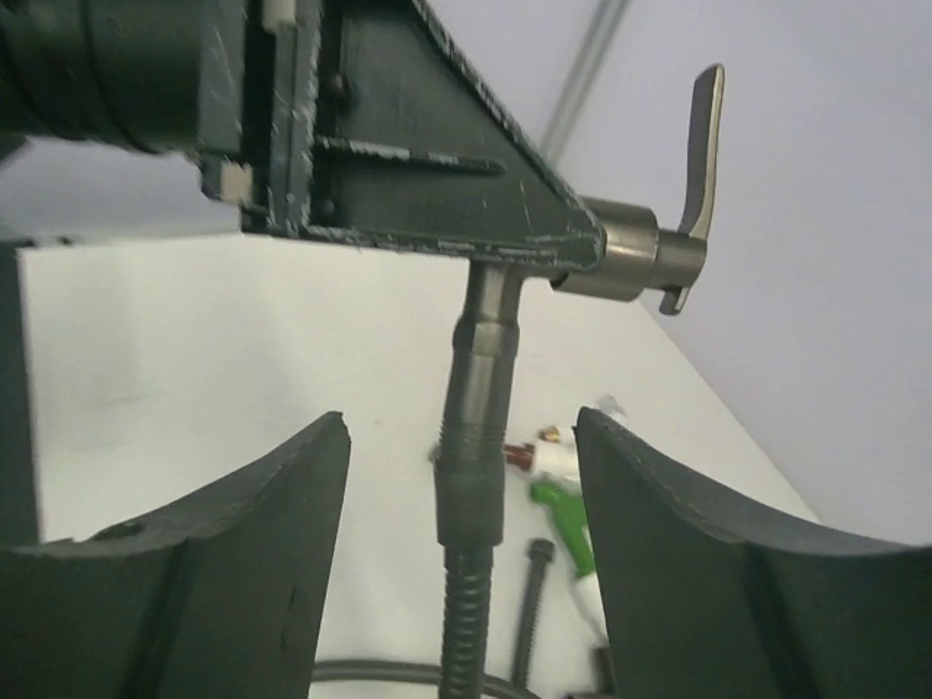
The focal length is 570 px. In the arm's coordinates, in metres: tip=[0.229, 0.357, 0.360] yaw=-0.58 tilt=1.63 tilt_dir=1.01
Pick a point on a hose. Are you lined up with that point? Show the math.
Hose: pixel (328, 670)
Spot straight below the gripper: (452, 443)
Offset right in the image ≈ -0.005 m
Offset up in the image ≈ 0.017 m (measured parallel to the ground, though from here the point appears below the landing spot)
Image right, in the arm's axes = (cos(yaw), sin(yaw)) = (cos(-0.58), sin(-0.58)) = (0.836, -0.548)
Image up, in the arm's axes = (-sin(yaw), cos(yaw)) = (0.548, 0.836)
Move = offset right × image right + offset up × image up = -0.005 × (0.836, -0.548) + 0.017 × (0.548, 0.836) = (0.005, 0.017) m
New position = tip + move = (0.229, 0.357) + (0.005, 0.017) = (0.234, 0.374) m
Distance to move = √(0.005² + 0.017²) = 0.018 m
Lined up (within 0.02 m)? 0.018 < 0.02, so yes
